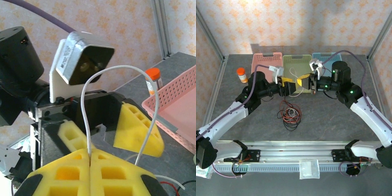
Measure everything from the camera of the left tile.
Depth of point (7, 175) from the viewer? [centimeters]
41.1 centimeters

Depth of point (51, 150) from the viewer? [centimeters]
11.1 centimeters

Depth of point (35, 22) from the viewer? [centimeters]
57.7 centimeters

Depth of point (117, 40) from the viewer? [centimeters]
73.1 centimeters

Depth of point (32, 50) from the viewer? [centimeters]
18.4 centimeters

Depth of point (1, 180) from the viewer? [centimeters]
60.5 centimeters

